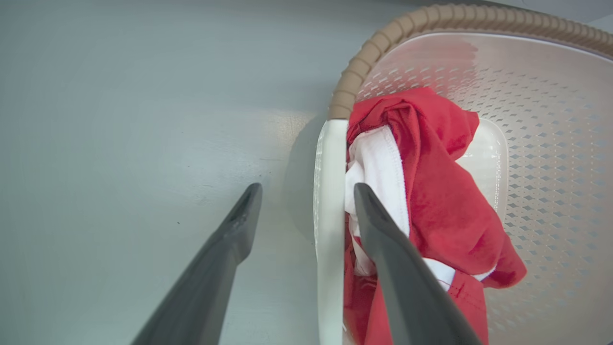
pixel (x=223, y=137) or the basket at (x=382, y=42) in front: basket at (x=382, y=42)
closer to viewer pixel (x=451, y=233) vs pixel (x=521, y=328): pixel (x=451, y=233)
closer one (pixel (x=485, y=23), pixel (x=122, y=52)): pixel (x=485, y=23)
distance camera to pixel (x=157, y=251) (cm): 22.0
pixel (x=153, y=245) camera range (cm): 21.9
